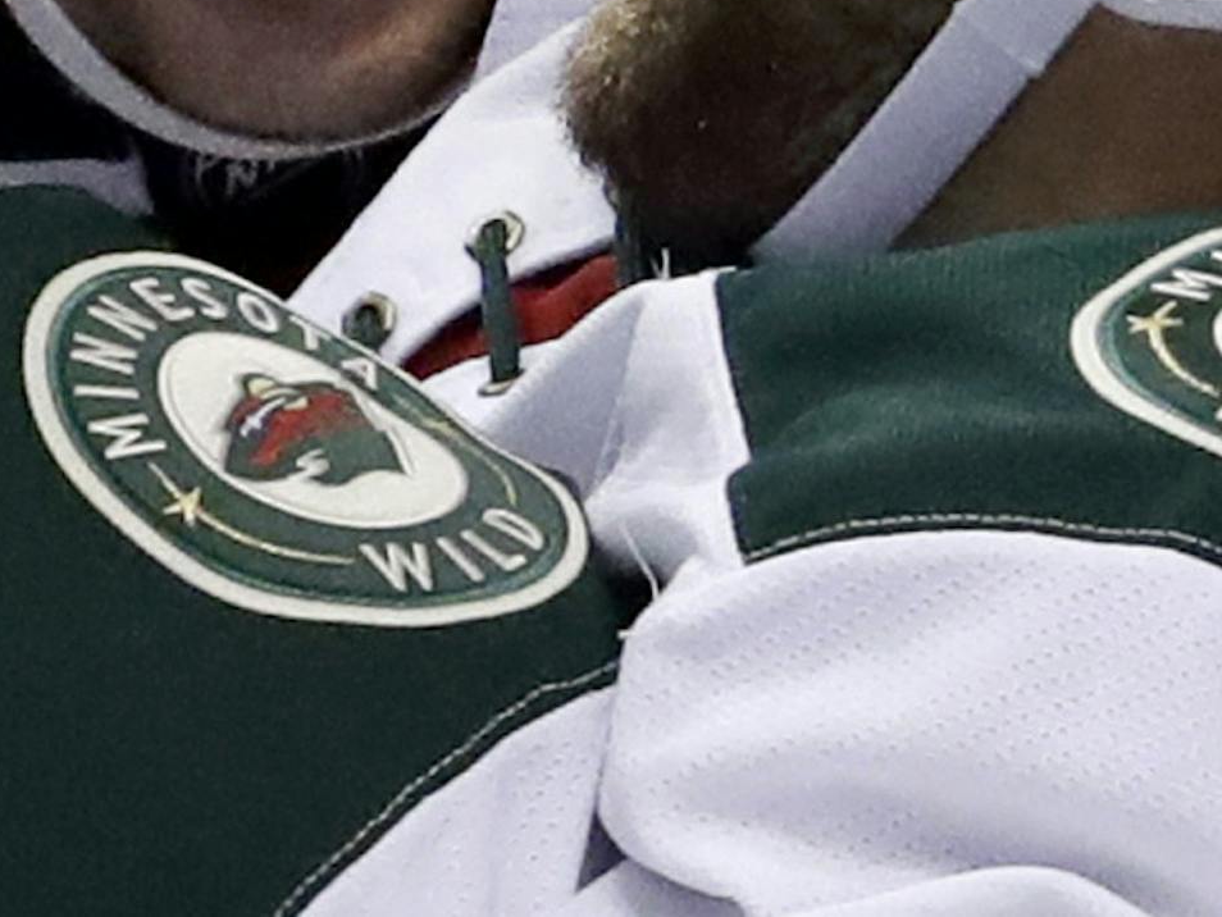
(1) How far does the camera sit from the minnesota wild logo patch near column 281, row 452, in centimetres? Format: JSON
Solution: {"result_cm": 113.6}
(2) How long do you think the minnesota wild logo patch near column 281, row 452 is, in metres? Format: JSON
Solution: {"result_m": 0.100}
